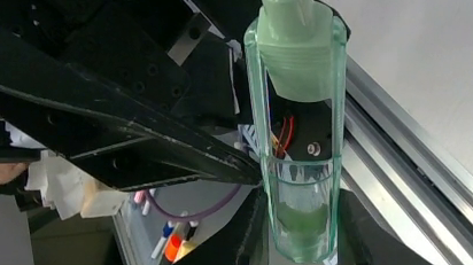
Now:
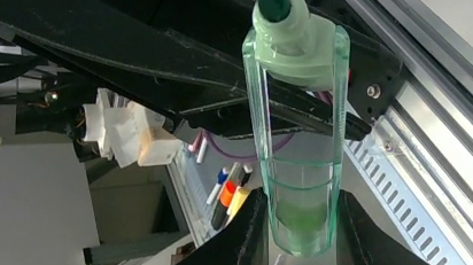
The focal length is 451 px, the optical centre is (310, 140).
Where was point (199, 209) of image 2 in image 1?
[143, 262]
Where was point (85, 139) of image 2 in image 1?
[27, 187]
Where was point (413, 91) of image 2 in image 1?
[351, 149]
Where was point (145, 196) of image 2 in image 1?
[92, 246]
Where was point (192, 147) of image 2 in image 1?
[137, 199]
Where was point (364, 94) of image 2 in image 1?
[305, 151]
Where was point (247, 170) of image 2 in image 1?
[193, 224]
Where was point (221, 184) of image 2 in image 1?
[166, 237]
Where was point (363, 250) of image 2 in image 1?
on the gripper
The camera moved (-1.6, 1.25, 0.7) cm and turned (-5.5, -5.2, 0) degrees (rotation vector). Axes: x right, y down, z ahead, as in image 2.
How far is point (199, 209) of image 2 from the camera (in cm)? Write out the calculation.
In image 1: (143, 262)
Lens distortion: small
With the camera's turn undone = (143, 262) rotated by (5.5, 5.2, 0) degrees = (191, 214)
Disparity in x = 191 - 199 = -8 px, too small to triangulate
Depth: about 81.9 cm
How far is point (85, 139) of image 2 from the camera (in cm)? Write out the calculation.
In image 1: (27, 187)
Lens distortion: small
With the camera's turn undone = (27, 187) rotated by (5.5, 5.2, 0) degrees = (82, 142)
Disparity in x = 82 - 85 = -3 px, too small to triangulate
Depth: about 130.0 cm
